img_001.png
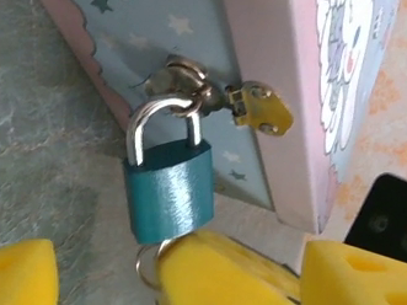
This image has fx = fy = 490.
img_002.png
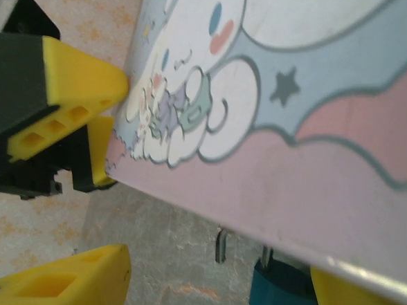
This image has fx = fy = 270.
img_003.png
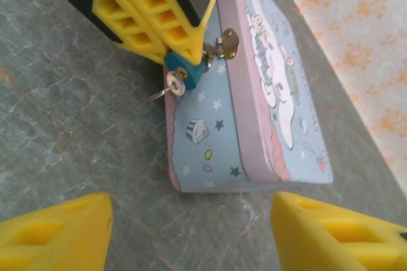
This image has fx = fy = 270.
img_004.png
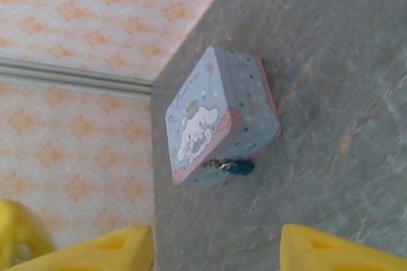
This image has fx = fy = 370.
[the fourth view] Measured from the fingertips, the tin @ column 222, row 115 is thirty-four centimetres away.
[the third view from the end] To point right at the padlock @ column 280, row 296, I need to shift two centimetres right and two centimetres down.
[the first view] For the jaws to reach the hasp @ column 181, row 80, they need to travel zero centimetres right, two centimetres up and four centimetres forward.
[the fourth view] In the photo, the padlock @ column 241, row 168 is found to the right of the gripper.
